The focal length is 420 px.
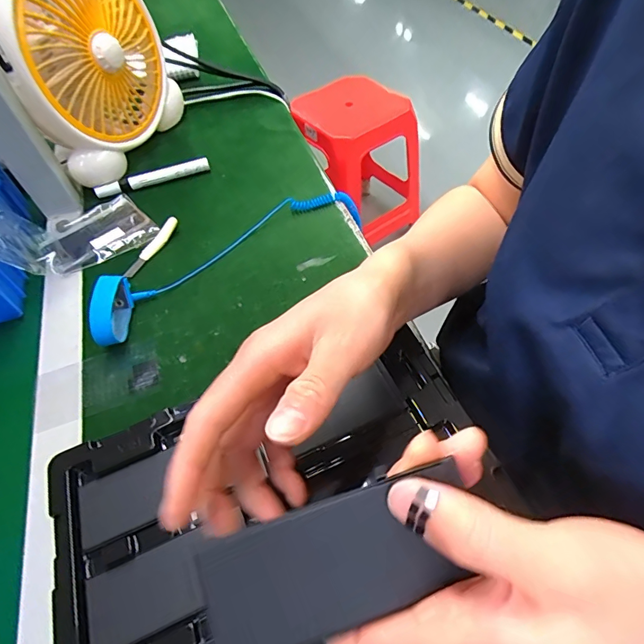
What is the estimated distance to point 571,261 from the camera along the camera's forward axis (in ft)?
0.66

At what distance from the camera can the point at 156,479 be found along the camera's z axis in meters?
0.28

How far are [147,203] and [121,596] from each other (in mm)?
413

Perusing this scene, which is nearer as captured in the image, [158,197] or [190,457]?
[190,457]

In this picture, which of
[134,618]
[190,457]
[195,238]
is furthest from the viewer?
[195,238]

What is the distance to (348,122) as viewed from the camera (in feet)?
3.83

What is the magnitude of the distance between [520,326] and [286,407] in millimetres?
131

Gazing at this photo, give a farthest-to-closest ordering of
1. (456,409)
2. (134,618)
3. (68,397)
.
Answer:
(68,397), (456,409), (134,618)

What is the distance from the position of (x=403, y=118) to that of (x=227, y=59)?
498 millimetres

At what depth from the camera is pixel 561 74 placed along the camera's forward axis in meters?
0.24

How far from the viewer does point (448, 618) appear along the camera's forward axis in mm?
137

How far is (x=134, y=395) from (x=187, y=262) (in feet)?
0.51

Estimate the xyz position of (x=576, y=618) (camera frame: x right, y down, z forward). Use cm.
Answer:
(7.4, 8.6, 12.3)

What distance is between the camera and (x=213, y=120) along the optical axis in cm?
61.7

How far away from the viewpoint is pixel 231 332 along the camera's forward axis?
1.300 ft

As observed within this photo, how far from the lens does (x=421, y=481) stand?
0.15m

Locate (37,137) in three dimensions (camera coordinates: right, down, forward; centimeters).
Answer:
(-31.6, -20.6, 47.1)

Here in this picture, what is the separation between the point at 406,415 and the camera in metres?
0.30

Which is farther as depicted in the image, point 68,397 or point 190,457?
point 68,397

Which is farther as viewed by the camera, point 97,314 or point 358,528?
point 97,314

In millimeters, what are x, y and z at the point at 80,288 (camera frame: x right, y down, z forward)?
(-248, -35, 435)

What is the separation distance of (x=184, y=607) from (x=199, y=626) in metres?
0.01

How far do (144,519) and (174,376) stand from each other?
0.13 meters
